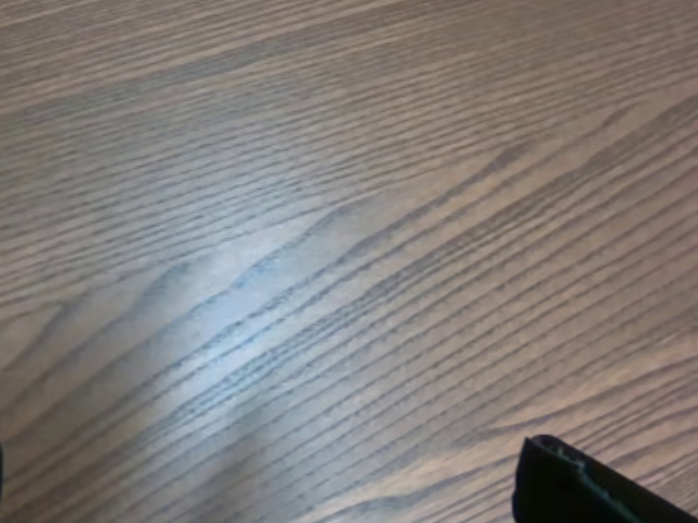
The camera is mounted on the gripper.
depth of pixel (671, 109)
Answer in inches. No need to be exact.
Close to 14 in.
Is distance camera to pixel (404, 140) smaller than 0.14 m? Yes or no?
No.
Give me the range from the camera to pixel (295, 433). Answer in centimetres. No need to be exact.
Pixel (295, 433) sits about 26 cm away.
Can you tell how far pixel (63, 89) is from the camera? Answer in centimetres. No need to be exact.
It's roughly 26 cm from the lens.
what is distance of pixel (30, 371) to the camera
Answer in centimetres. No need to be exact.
That's 23 cm.
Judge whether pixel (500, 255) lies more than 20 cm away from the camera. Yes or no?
Yes.
